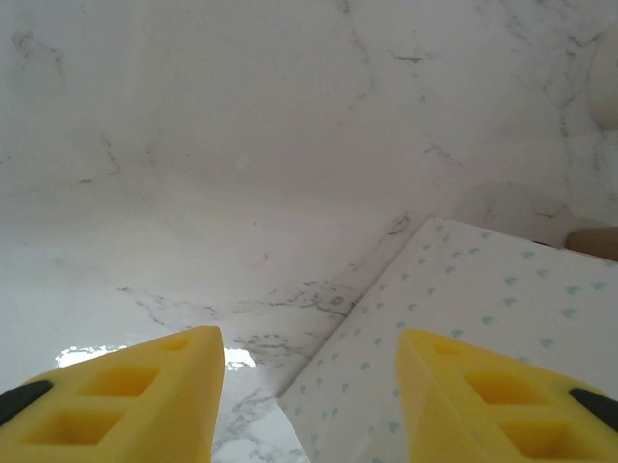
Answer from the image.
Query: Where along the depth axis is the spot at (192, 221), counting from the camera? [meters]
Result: 0.133 meters.
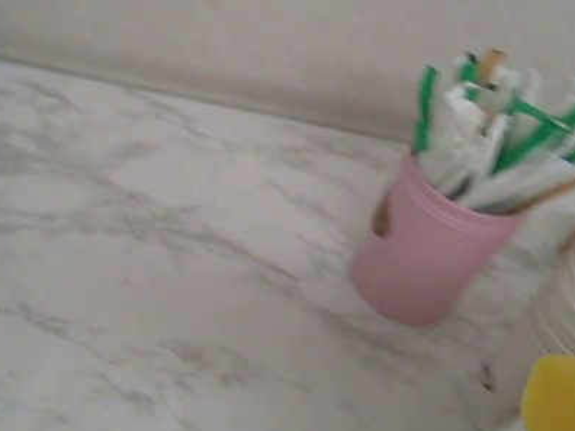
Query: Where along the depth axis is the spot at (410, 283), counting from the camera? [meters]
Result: 0.507 meters.
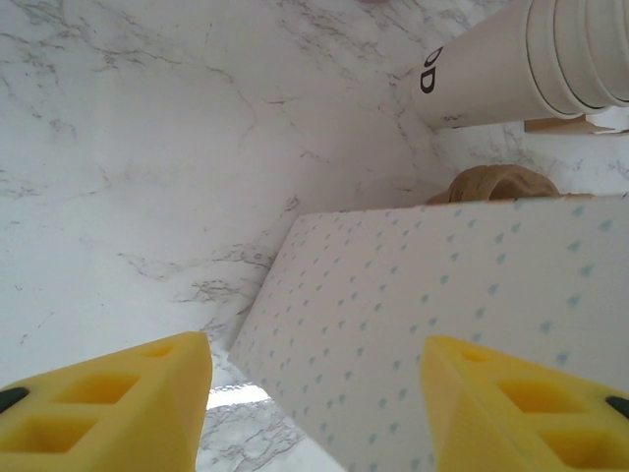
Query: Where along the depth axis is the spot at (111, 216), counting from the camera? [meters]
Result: 0.221 meters.
